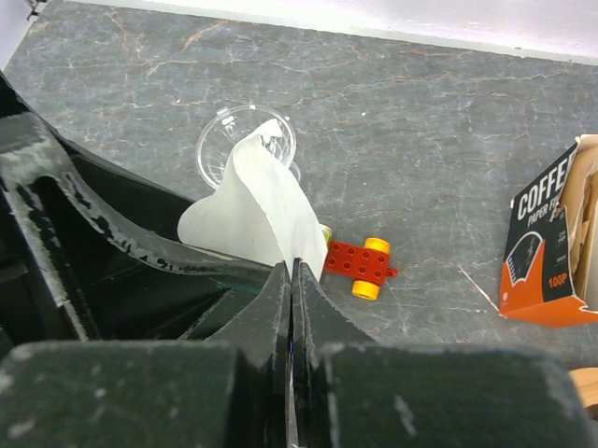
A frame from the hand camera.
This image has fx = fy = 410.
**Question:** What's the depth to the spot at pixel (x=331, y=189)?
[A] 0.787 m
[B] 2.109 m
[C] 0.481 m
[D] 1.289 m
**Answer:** [C] 0.481 m

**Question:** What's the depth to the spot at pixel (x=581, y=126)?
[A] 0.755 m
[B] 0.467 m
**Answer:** [B] 0.467 m

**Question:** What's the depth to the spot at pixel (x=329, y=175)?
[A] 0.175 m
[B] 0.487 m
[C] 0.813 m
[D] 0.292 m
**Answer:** [B] 0.487 m

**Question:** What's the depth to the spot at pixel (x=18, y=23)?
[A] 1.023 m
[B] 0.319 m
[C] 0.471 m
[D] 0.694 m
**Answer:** [D] 0.694 m

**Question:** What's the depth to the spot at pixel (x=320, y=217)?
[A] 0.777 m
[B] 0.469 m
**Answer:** [B] 0.469 m

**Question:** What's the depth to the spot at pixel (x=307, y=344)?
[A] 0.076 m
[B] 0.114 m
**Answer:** [A] 0.076 m

